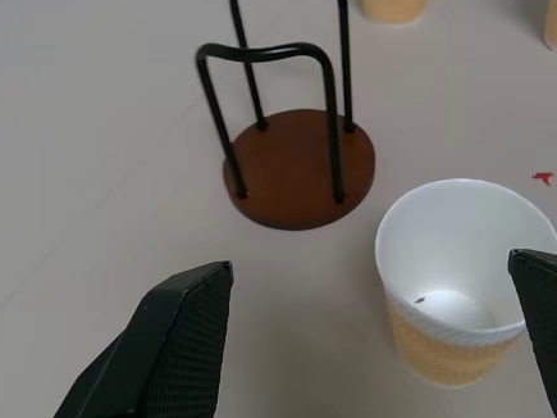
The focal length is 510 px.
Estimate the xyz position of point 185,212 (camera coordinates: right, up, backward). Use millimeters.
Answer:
(-59, -2, -328)

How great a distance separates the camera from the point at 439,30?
400 millimetres

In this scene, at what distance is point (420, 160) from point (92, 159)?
229 millimetres

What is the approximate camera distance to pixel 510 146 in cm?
31.8

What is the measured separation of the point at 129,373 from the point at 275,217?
24.1 centimetres

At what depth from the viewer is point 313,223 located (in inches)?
11.88

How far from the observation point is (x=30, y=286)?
314 mm

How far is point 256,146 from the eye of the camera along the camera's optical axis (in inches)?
13.57

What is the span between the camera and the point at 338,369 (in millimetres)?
247

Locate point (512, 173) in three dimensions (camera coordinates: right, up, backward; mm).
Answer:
(146, 22, -305)

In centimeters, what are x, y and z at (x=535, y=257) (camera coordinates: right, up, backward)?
(4.9, -0.9, -9.3)

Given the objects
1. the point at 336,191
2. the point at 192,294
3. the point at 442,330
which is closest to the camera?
the point at 192,294

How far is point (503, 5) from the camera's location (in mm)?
408

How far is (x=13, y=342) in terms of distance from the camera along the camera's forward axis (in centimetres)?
29.3

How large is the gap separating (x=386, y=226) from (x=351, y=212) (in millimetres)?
97

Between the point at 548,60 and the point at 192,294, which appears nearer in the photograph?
the point at 192,294

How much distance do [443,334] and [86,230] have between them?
239 millimetres

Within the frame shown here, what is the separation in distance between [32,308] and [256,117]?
18.4 centimetres

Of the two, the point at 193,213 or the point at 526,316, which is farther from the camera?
the point at 193,213

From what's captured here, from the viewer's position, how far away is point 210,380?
0.09m

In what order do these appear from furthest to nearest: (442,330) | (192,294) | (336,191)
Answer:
(336,191) → (442,330) → (192,294)

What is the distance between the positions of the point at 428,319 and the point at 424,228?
0.05 m

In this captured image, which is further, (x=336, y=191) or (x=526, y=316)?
(x=336, y=191)
